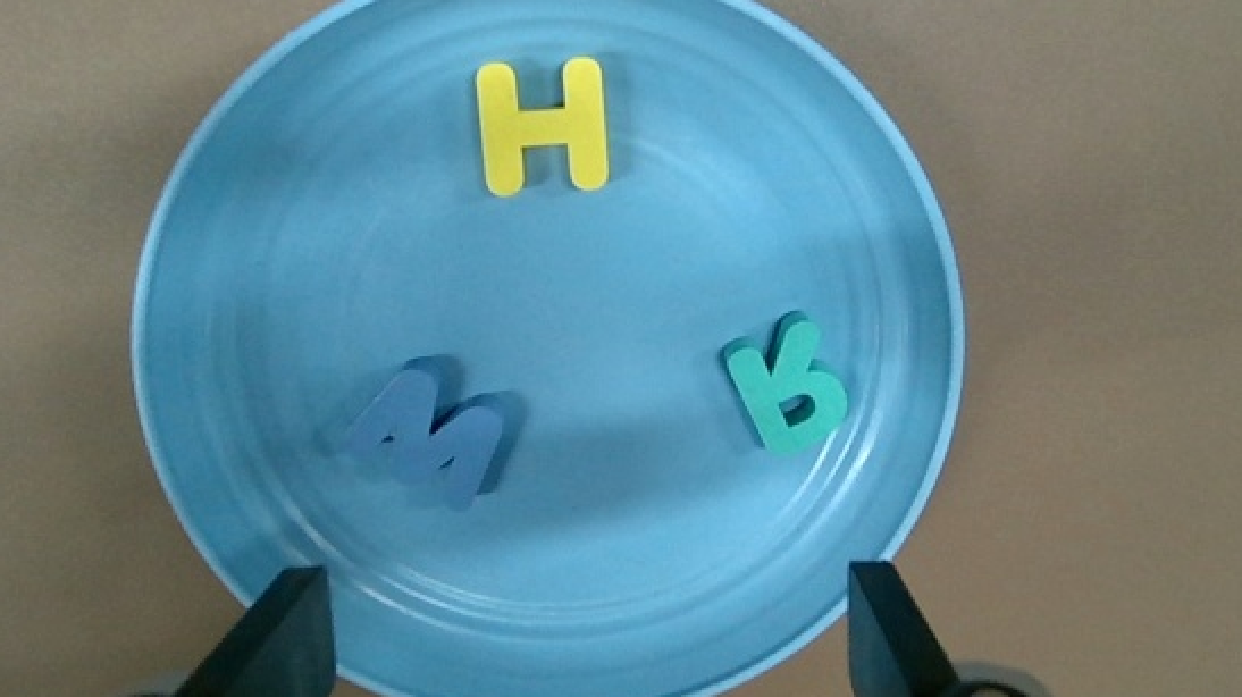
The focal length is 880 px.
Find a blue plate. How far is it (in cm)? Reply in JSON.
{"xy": [641, 557], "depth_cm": 24.4}
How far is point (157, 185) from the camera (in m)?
0.217
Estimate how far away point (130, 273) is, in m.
0.222
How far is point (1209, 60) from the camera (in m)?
0.226
